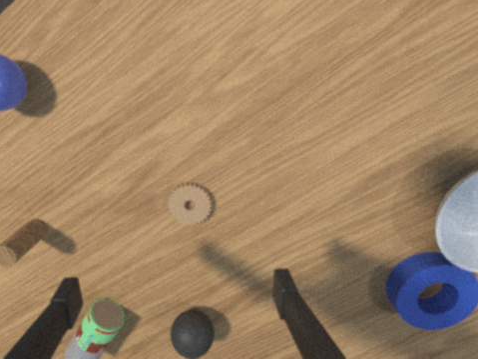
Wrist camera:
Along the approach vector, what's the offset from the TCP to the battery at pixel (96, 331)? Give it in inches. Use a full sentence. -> The axial distance from the jaws to the battery at pixel (96, 331) is 2.9 in.
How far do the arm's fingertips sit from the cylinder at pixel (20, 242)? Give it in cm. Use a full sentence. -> The distance from the fingertips to the cylinder at pixel (20, 242) is 15.0 cm.
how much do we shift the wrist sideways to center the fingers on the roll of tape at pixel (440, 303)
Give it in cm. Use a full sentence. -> The off-center distance of the roll of tape at pixel (440, 303) from the gripper centerline is 21.9 cm to the right.
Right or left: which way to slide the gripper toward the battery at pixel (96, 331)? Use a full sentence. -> The battery at pixel (96, 331) lies to the gripper's left.
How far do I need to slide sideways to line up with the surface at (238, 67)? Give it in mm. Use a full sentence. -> The sideways correction needed to align the end effector with the surface at (238, 67) is 42 mm to the right.
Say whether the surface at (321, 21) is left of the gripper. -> No.
